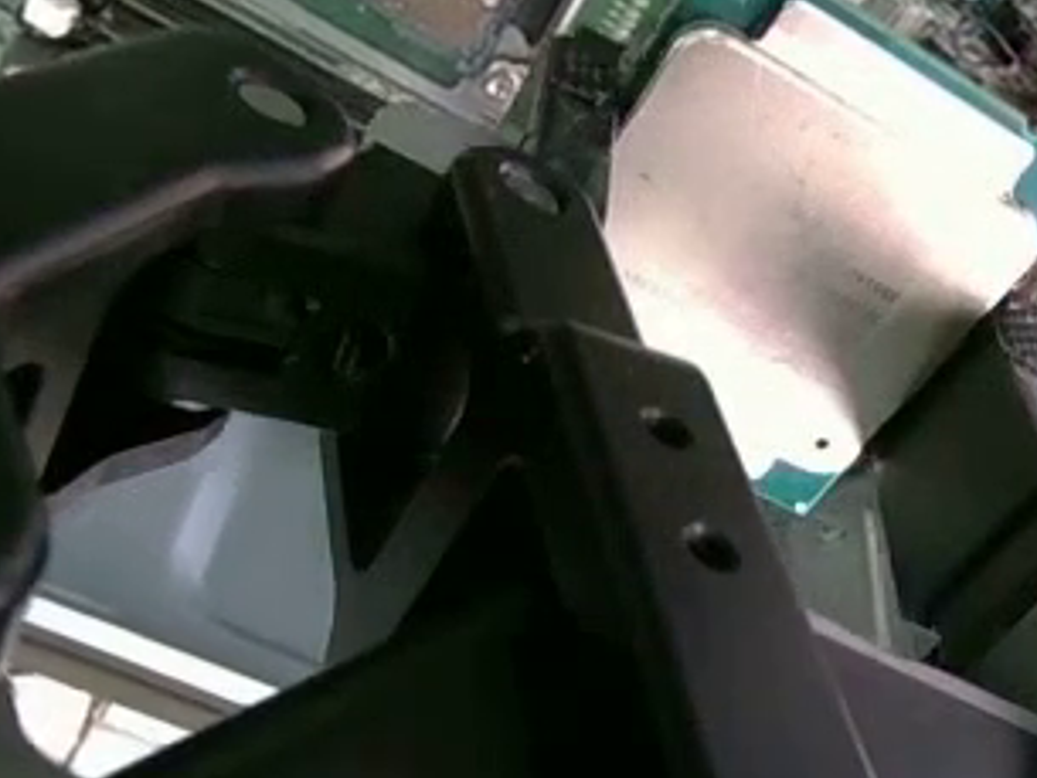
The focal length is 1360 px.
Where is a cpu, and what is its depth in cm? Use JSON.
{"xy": [824, 222], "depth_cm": 14.6}
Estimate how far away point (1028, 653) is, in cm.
12.0
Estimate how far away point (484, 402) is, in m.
0.10
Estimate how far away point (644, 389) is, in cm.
9.3
